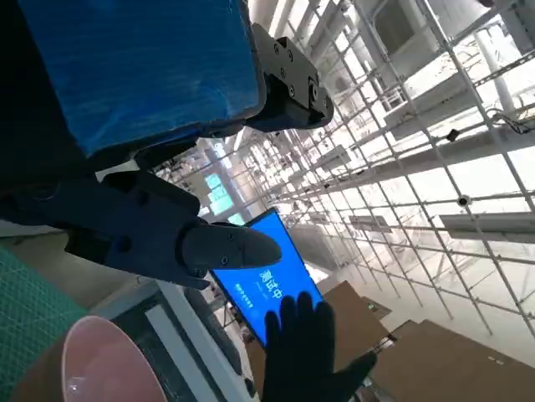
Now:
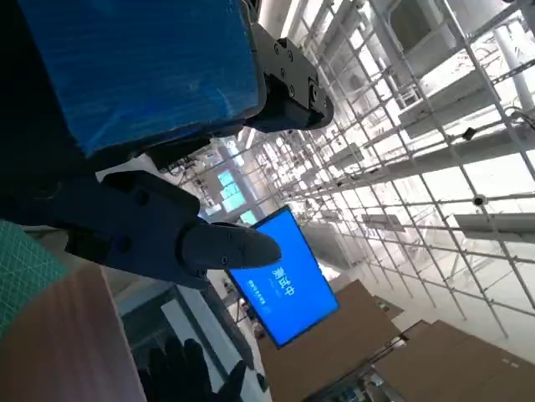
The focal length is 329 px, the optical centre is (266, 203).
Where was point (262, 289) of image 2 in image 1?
[250, 292]
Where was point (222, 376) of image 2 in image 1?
[209, 383]
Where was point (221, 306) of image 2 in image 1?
[208, 311]
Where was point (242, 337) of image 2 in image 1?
[230, 341]
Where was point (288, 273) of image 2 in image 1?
[276, 276]
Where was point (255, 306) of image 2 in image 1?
[242, 309]
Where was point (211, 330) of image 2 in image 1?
[197, 336]
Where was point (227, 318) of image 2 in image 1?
[214, 323]
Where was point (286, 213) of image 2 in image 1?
[273, 216]
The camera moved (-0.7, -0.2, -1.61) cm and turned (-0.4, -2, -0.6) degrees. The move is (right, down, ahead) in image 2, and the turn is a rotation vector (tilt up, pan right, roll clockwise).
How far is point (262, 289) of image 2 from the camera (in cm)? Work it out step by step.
In image 1: (250, 292)
Lens distortion: small
Corrected for the turn = (250, 292) rotated by (0.4, 2, 0.6) degrees = (261, 289)
Disparity in x = 261 - 262 = -1 px, too small to triangulate
Estimated depth: about 131.4 cm
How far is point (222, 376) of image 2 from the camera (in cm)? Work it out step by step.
In image 1: (209, 383)
Lens distortion: small
Corrected for the turn = (209, 383) rotated by (0.4, 2, 0.6) degrees = (219, 379)
Disparity in x = 219 - 222 = -3 px, too small to triangulate
Estimated depth: about 110.9 cm
